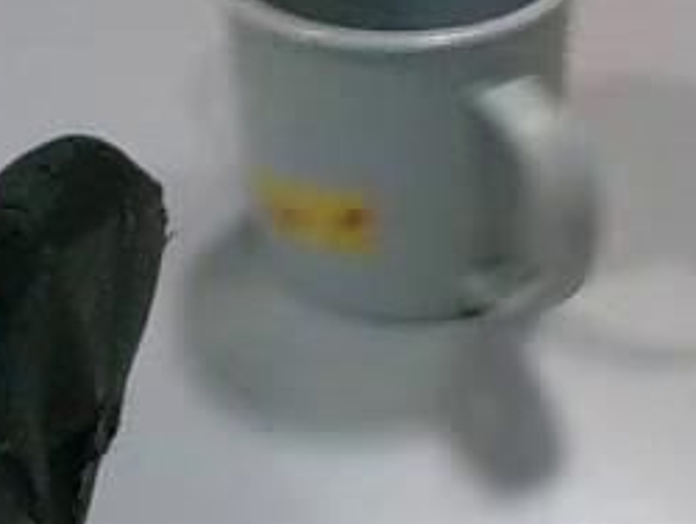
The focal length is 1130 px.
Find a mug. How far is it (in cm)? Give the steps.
Location: (396, 93)
Endpoints: (235, 101), (560, 101)
Size in the image = 560 - 235 = 325 px
Real size ~ 7.0 cm
Depth = focal length * real size / size in the image = 1130 * 7.0 / 325 = 24.3 cm
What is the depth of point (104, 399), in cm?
8.8
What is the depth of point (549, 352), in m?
0.26
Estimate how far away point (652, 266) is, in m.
0.28
